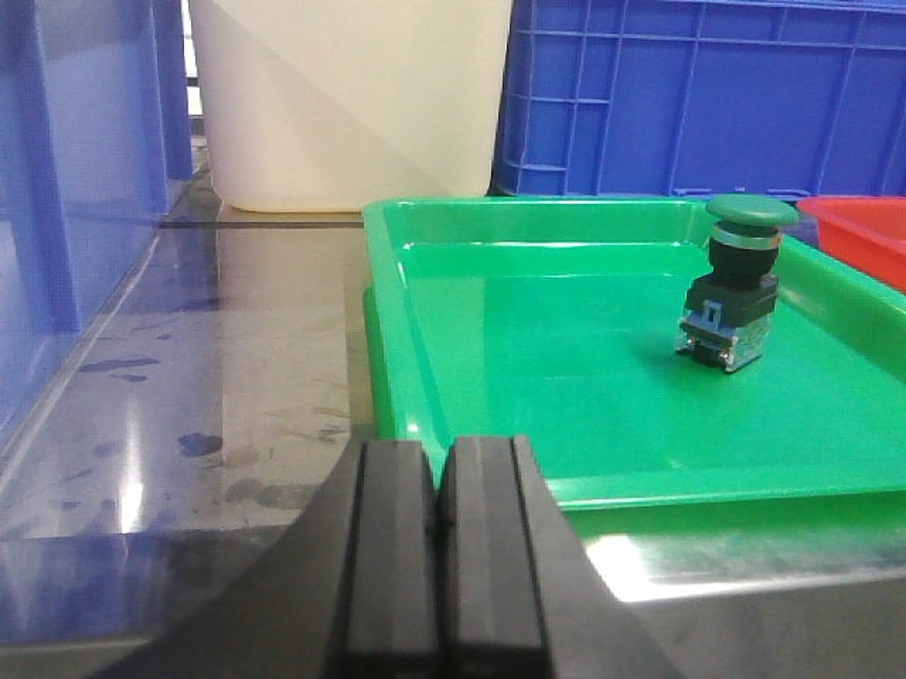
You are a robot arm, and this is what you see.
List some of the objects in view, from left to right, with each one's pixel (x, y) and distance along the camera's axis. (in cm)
1. blue plastic bin: [95, 147], 35.1 cm
2. white plastic bin: [310, 105], 50.4 cm
3. green tray: [554, 323], 37.5 cm
4. black bottle with green cap: [726, 318], 31.8 cm
5. blue plastic crate: [796, 99], 58.8 cm
6. red tray: [867, 234], 44.7 cm

